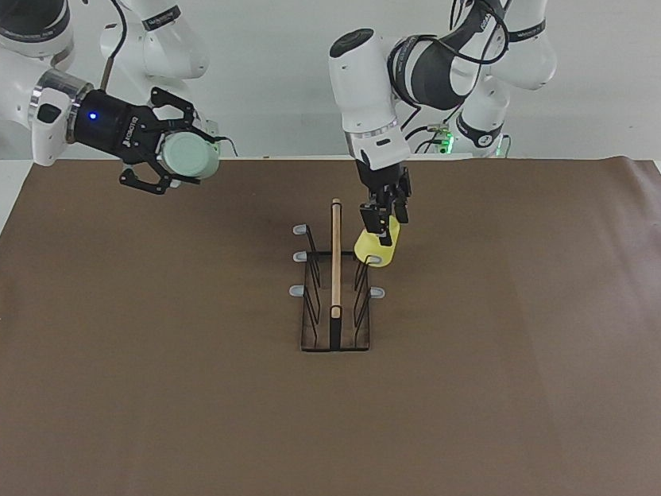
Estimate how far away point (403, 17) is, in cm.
160.0
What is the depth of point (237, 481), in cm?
80.5
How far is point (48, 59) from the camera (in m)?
0.645
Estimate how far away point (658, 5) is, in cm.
160.8
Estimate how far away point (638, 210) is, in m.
1.174
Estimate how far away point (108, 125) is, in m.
0.628
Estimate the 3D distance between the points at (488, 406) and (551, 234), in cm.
45.2
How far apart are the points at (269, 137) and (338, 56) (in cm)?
133.5
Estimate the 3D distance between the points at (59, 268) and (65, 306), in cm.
10.1
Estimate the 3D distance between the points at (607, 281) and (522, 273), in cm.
18.3
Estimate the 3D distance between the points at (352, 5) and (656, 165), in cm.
100.4
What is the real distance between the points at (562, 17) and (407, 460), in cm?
152.5
